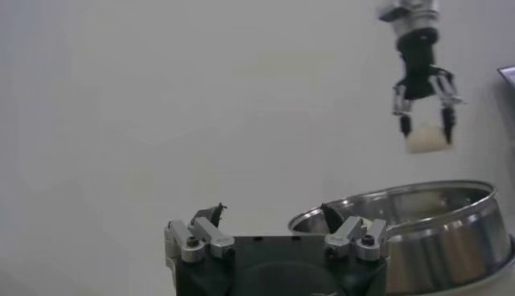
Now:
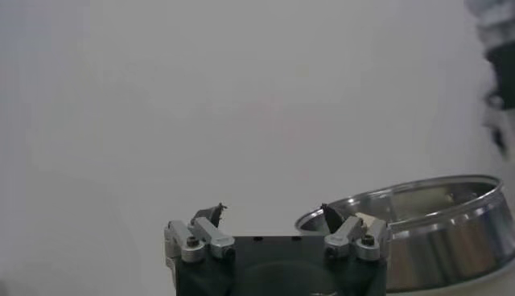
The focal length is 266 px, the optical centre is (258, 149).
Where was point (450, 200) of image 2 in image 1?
[443, 205]
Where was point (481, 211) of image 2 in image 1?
[474, 217]
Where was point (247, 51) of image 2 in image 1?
[246, 48]
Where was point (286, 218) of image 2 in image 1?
[278, 220]
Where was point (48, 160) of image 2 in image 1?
[41, 152]
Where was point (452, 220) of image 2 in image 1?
[445, 226]
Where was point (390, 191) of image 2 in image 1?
[385, 193]
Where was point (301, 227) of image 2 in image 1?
[294, 228]
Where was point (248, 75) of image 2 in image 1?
[246, 72]
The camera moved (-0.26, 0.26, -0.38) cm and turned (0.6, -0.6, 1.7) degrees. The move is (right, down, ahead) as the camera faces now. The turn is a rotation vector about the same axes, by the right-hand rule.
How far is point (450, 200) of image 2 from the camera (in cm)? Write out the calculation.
Same point in image 1: (443, 205)
Lens distortion: small
Corrected for the turn = (443, 205) rotated by (-0.6, 0.6, -1.7) degrees = (449, 203)
Shift in y = 203 − 200 = 3 px, too small to triangulate
Depth ≈ 43.5 cm
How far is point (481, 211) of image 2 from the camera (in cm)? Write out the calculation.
Same point in image 1: (474, 217)
Lens distortion: small
Corrected for the turn = (474, 217) rotated by (-0.6, 0.6, -1.7) degrees = (481, 214)
Shift in y = 214 − 211 = 3 px, too small to triangulate
Depth ≈ 28.0 cm
